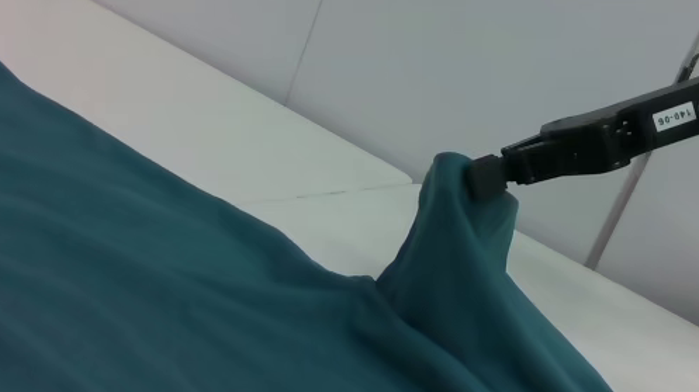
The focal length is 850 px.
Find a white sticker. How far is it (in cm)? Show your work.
Position in the image: (675, 113)
Edge pixels: (654, 124), (694, 110)
Span in pixels = √((694 - 654)² + (124 - 110)²) = 42 px
Physical span ≈ 2.2 cm
Depth = focal length × physical span / span in pixels = 850 × 2.2 / 42 = 44.5 cm
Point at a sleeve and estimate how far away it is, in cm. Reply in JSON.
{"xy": [462, 219], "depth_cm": 47.6}
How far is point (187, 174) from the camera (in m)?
0.639
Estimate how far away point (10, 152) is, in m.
0.535
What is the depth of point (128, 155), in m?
0.610
